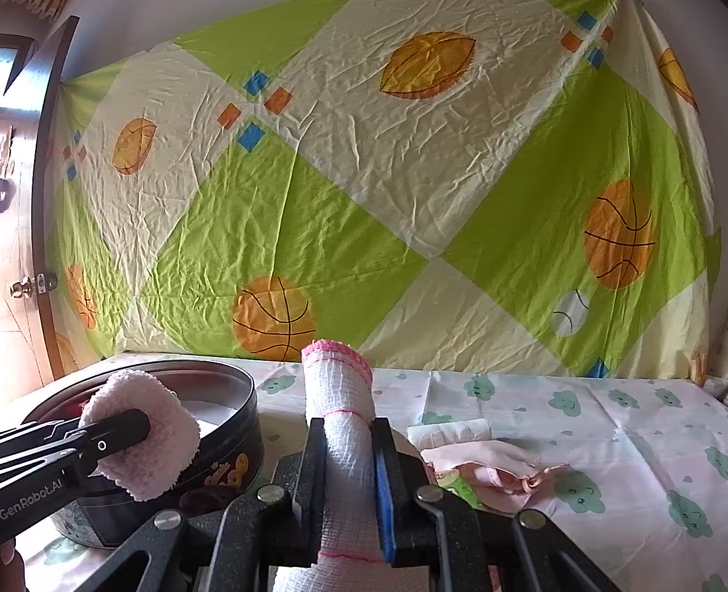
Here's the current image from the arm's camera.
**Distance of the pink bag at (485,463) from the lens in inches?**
8.8

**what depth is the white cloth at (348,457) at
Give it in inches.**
3.6

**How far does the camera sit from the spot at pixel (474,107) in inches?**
15.8

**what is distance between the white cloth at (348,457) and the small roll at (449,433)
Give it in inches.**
8.6

